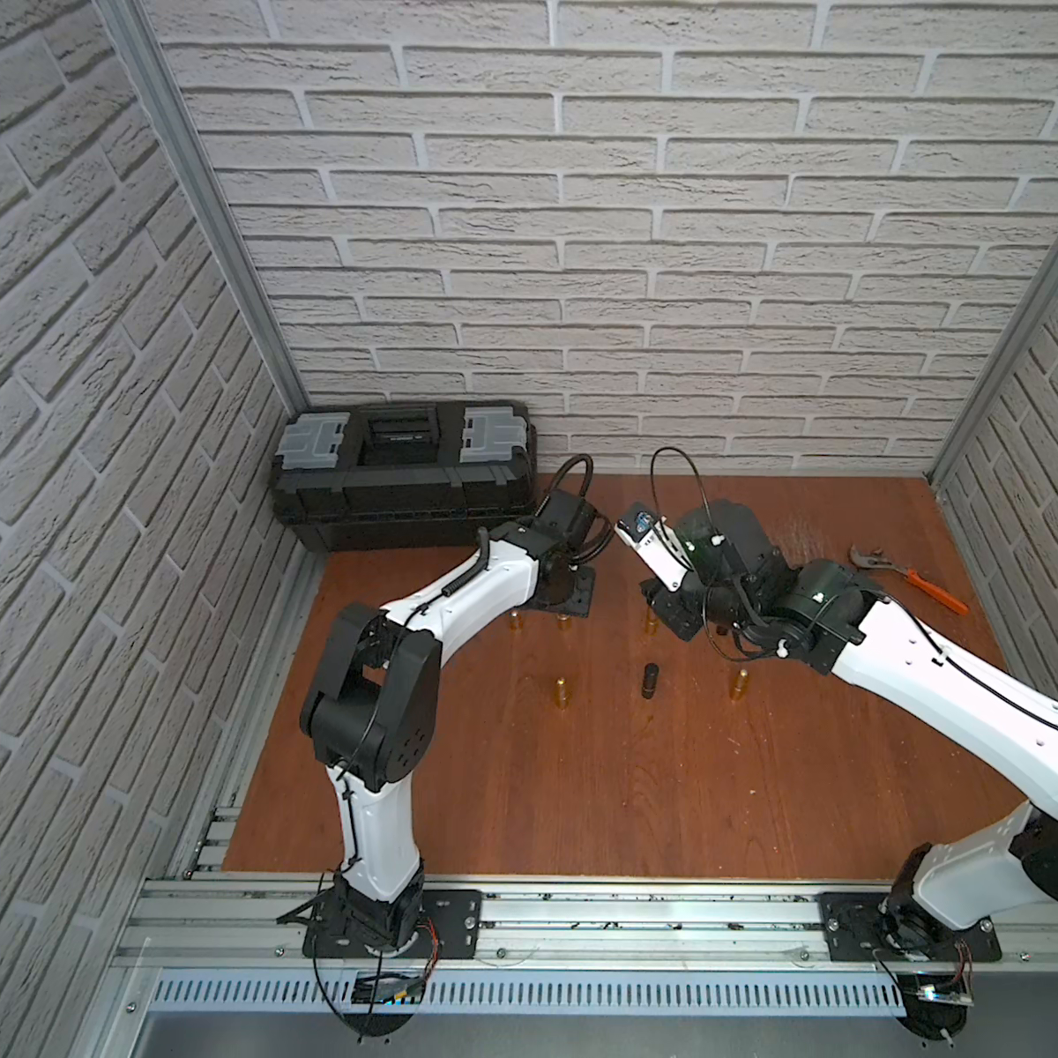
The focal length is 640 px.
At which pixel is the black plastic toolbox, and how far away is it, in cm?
(410, 473), 98.3 cm
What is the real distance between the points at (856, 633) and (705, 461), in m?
0.81
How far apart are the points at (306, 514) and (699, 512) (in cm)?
70.2
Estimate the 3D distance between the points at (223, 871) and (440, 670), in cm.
54.8
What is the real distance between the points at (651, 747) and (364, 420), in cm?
66.4
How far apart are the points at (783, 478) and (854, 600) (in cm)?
76.1
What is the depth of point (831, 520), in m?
1.16
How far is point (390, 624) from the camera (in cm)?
52.9
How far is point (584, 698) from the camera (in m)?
0.94
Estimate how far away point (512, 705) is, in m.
0.94
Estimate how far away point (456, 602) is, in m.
0.57
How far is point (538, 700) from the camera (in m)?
0.94
